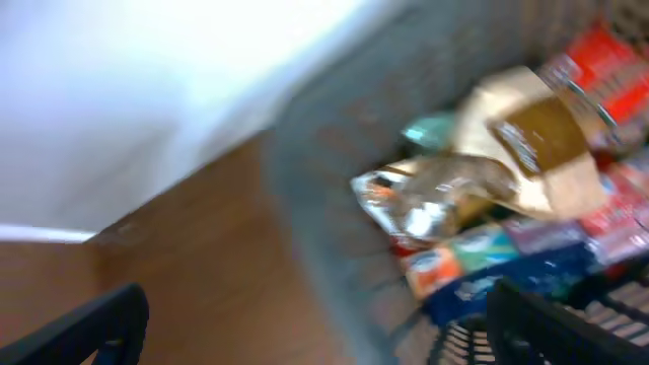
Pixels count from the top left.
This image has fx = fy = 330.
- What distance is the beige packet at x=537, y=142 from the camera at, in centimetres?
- 31.3 cm, roughly.
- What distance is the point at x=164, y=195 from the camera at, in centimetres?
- 71.4 cm, roughly.
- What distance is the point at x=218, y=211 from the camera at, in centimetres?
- 64.6 cm, roughly.
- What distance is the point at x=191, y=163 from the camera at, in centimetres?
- 64.8 cm, roughly.
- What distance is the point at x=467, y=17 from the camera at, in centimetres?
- 29.1 cm, roughly.
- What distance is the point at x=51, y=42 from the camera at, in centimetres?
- 35.8 cm, roughly.
